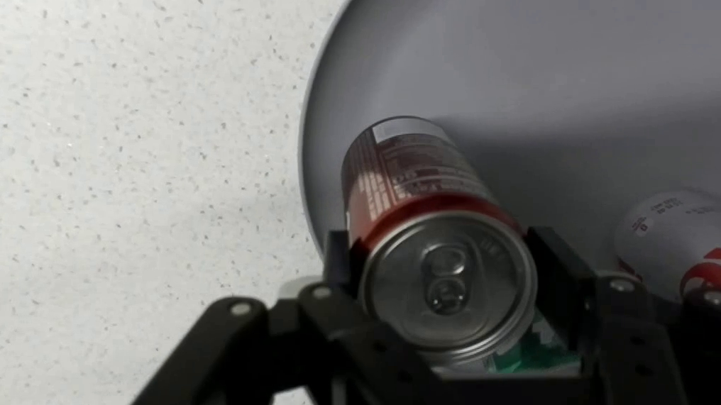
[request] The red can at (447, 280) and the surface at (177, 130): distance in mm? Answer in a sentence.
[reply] A string stretched from the red can at (447, 280) to the surface at (177, 130) would measure 176 millimeters.
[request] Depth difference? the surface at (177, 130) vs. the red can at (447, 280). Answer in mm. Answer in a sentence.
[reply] The camera's distance to the surface at (177, 130) is greater than its distance to the red can at (447, 280) by 114 millimeters.
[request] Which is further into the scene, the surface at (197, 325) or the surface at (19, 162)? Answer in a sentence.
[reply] Comparing how far the surface at (197, 325) and the surface at (19, 162) are from the camera, the farther is the surface at (19, 162).
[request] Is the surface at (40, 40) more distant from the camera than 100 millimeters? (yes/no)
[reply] Yes.
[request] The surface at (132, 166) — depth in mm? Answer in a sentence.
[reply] The photo places the surface at (132, 166) at a depth of 274 millimeters.
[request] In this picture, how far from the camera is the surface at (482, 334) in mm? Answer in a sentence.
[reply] The z-distance from the camera to the surface at (482, 334) is 158 millimeters.
